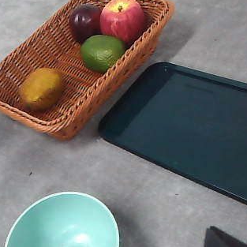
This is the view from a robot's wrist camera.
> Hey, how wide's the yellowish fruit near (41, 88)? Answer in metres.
0.070m
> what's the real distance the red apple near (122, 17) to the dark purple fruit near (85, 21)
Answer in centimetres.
6.4cm
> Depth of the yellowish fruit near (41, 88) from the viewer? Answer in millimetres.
515mm
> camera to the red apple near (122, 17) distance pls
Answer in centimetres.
52.8cm
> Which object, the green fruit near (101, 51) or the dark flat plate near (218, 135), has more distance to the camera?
the green fruit
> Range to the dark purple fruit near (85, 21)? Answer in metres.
0.563m
